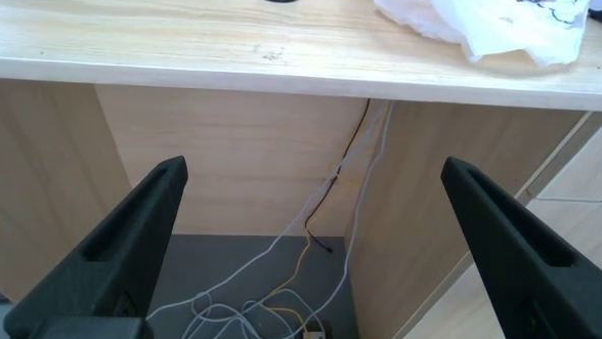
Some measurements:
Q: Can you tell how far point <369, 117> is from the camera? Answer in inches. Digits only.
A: 35.1
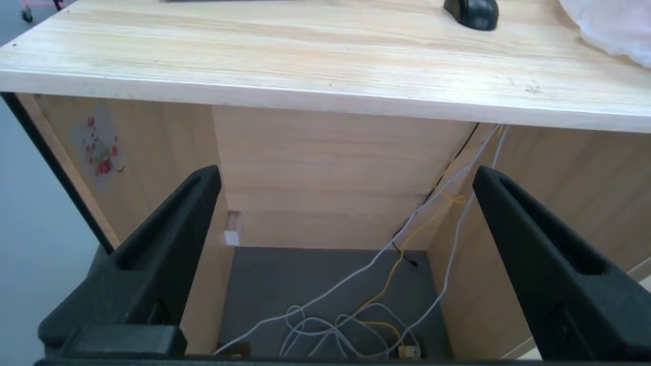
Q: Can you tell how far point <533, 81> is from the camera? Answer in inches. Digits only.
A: 12.9
